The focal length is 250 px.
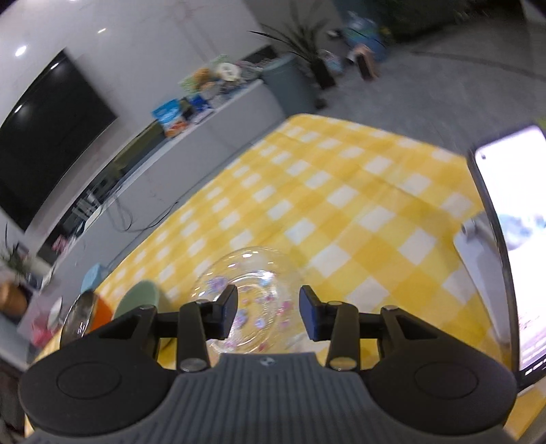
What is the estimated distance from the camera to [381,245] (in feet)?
0.730

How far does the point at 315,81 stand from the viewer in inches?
62.80

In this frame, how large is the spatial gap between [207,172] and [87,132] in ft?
2.932

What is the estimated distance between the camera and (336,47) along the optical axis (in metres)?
1.693

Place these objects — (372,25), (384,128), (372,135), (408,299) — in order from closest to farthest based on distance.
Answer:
(408,299), (372,135), (384,128), (372,25)

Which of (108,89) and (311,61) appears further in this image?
(311,61)

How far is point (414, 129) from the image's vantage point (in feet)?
2.968

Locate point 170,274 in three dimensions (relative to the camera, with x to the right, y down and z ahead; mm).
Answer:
(-149, 68, 367)

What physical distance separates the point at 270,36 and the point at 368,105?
889 mm

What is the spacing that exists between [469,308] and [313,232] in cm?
17.9

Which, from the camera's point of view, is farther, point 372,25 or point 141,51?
point 372,25

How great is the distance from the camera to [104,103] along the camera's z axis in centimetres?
123.0

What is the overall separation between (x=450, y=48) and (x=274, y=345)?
7.729 ft

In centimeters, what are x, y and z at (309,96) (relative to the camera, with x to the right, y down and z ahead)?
(24.8, -80.4, 138.4)

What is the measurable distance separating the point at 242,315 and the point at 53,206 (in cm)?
200.6

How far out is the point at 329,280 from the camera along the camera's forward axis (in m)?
0.230

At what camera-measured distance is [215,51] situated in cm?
142.9

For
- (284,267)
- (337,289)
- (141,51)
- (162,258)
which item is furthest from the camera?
(141,51)

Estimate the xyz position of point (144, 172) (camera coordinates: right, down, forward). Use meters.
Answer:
(-0.768, -0.358, 1.435)

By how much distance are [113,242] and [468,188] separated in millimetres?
1849

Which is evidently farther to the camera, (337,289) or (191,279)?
(191,279)

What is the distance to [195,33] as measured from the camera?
129.6cm

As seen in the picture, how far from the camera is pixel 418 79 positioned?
115.0 cm
